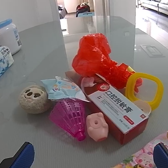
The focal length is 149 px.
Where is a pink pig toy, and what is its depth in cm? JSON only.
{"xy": [97, 127], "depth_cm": 22.6}
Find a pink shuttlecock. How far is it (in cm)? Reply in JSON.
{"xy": [70, 117], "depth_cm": 24.3}
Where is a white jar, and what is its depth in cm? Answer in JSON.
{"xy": [4, 37], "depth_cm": 50.2}
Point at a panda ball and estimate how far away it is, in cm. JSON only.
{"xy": [34, 98], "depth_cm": 27.2}
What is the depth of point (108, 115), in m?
0.235
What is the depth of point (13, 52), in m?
0.568
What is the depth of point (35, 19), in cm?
168.5
